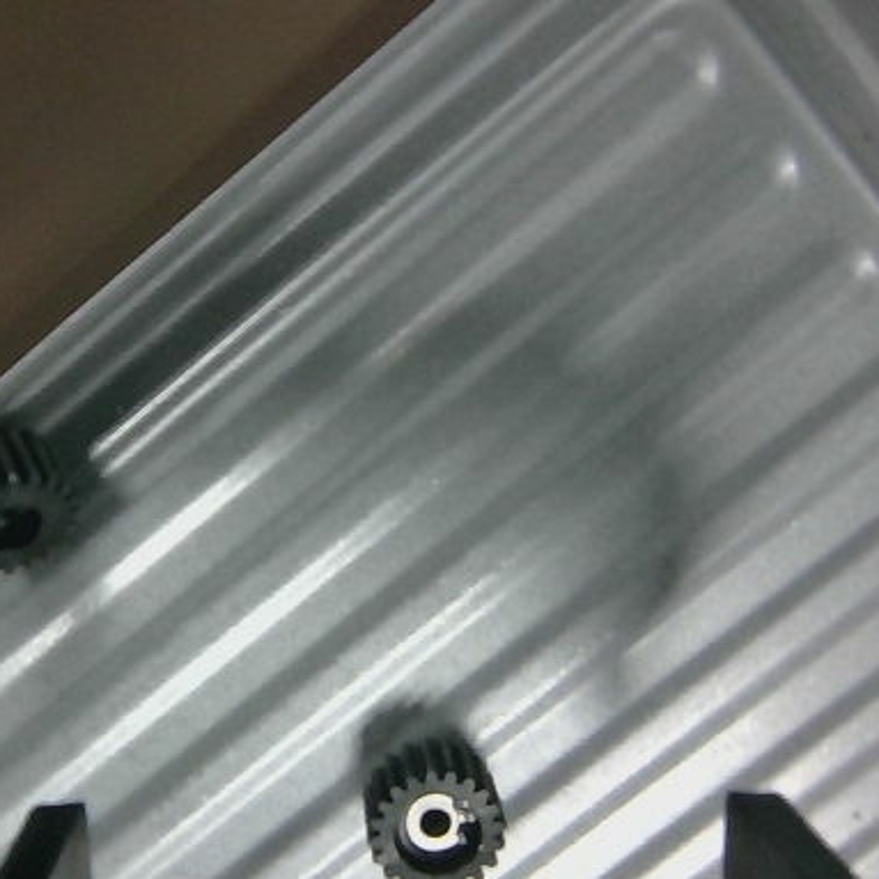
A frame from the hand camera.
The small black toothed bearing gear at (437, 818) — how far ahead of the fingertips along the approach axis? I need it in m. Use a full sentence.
The fingertips would draw even with the small black toothed bearing gear at (437, 818) after a forward move of 0.010 metres.
